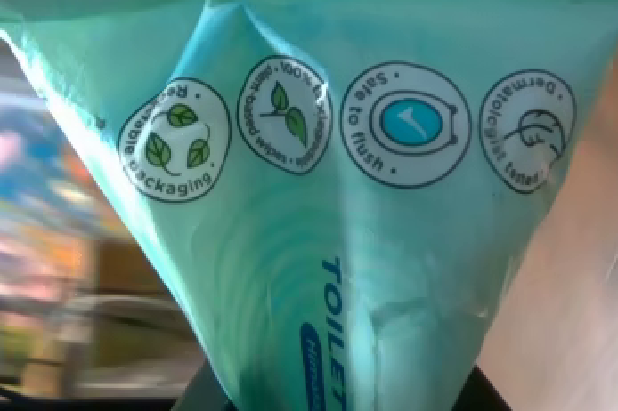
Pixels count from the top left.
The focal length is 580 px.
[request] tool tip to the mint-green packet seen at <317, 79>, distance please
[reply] Something like 5.2 centimeters.
